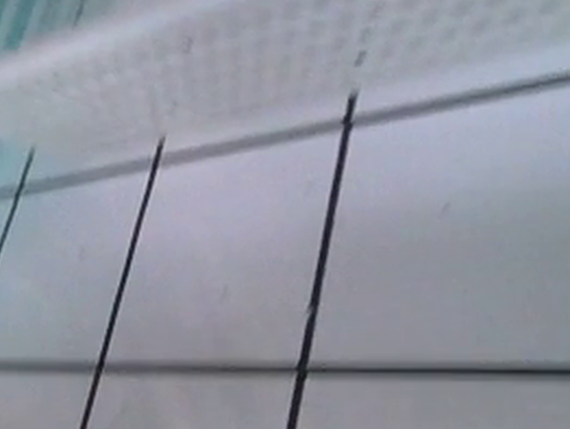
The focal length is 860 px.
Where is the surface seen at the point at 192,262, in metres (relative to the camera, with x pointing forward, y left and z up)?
(0.350, 0.038, -0.020)

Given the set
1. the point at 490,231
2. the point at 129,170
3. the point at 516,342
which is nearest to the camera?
the point at 516,342

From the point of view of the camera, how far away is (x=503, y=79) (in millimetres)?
309

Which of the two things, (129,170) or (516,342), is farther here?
(129,170)

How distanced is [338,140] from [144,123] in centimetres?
8.6

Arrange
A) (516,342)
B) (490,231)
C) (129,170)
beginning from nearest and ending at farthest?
(516,342) < (490,231) < (129,170)

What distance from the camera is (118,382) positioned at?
34.0cm

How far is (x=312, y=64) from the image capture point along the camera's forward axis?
30.7cm

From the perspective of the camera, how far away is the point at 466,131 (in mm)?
307

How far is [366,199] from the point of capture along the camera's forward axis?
1.041 feet

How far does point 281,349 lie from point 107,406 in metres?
0.083

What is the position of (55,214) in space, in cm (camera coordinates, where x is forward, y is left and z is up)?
(41.9, 11.5, 0.0)

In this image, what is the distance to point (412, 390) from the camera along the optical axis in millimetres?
271

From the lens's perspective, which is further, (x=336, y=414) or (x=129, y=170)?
(x=129, y=170)

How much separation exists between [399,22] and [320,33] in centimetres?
2.4

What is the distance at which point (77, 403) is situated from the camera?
348 mm

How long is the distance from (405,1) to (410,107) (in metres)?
0.068

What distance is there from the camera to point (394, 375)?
0.906 ft

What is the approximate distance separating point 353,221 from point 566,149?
7.4 cm

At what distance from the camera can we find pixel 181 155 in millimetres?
386

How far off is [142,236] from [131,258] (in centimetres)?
1.1

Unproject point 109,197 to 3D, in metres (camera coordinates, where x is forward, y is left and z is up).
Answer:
(0.402, 0.083, 0.008)

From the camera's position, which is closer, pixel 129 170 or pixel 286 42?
pixel 286 42
